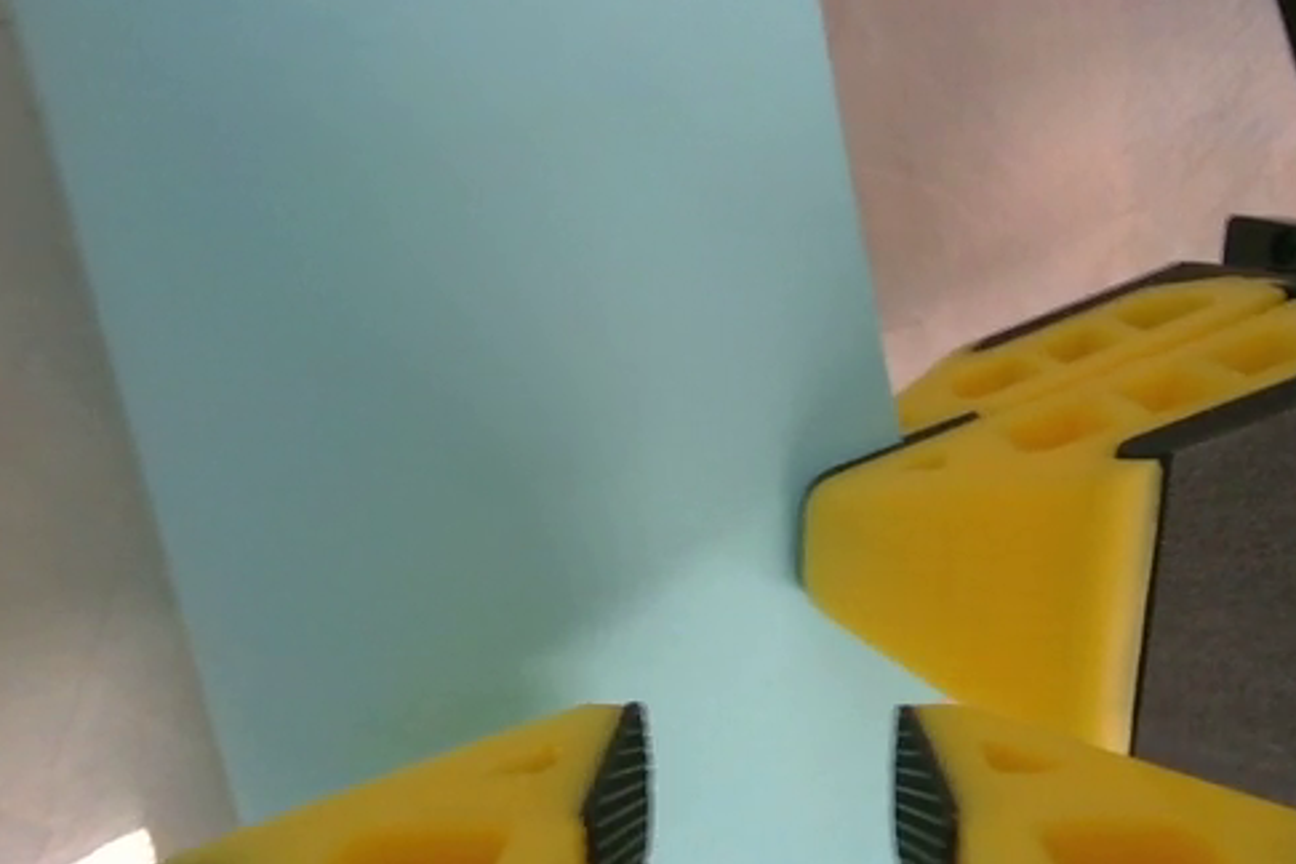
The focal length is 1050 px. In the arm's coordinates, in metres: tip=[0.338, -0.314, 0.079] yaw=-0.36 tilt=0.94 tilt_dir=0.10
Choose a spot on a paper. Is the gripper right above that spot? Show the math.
Paper: pixel (422, 36)
Spot straight below the gripper: (549, 676)
Gap right in the picture ≈ -0.008 m
Gap up in the picture ≈ 0.067 m
Picture right, in the arm's axes = (cos(yaw), sin(yaw)) = (cos(-0.36), sin(-0.36)) = (0.936, -0.352)
Picture up, in the arm's axes = (-sin(yaw), cos(yaw)) = (0.352, 0.936)
Move = gap right × picture right + gap up × picture up = -0.008 × (0.936, -0.352) + 0.067 × (0.352, 0.936) = (0.016, 0.066) m
New position = tip + move = (0.338, -0.314) + (0.016, 0.066) = (0.354, -0.248) m
Distance to move = √(0.016² + 0.066²) = 0.068 m
Lined up (within 0.02 m)? 0.068 ≥ 0.02, so no
